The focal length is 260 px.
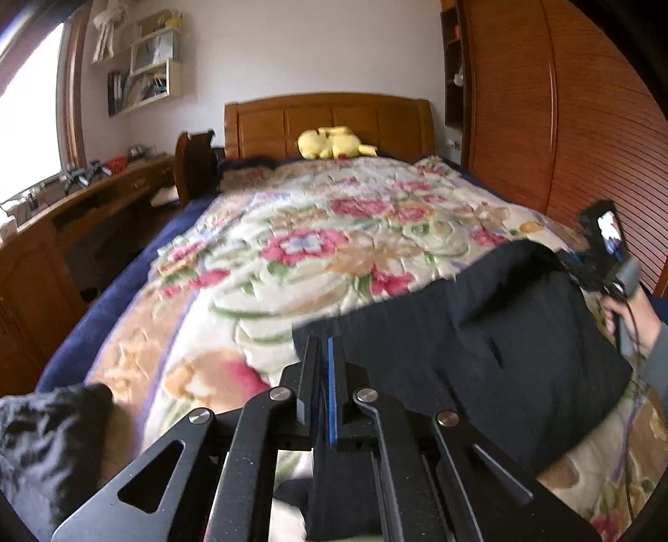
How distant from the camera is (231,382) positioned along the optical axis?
28.7 centimetres

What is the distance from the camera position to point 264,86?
1389 millimetres

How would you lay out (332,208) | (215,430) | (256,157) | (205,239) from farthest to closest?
(256,157) → (332,208) → (205,239) → (215,430)

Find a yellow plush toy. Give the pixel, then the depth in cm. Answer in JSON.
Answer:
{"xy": [330, 143], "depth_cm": 140.0}

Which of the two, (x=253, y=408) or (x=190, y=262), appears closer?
(x=253, y=408)

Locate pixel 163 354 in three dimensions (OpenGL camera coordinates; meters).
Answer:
(-0.259, -0.124, -0.318)

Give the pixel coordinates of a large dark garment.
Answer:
(480, 326)

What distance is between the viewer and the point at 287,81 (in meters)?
1.395

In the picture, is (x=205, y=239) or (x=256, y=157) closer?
(x=205, y=239)

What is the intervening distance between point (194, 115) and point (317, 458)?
200.0 centimetres

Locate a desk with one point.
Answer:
[81,200]

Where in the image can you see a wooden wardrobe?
[565, 124]

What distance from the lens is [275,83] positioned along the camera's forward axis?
138.9 cm

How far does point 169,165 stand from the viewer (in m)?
1.394

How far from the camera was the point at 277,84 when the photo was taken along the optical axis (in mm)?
1396

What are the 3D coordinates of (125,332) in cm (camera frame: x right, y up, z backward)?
(-37.3, -10.7, -34.6)

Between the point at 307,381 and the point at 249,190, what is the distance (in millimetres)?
1139

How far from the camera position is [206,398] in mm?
263

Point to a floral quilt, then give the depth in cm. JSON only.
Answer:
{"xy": [312, 250], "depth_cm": 59.0}

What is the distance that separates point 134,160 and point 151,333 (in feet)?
5.699

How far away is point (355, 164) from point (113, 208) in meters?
1.292

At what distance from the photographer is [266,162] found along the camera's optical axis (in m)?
1.374
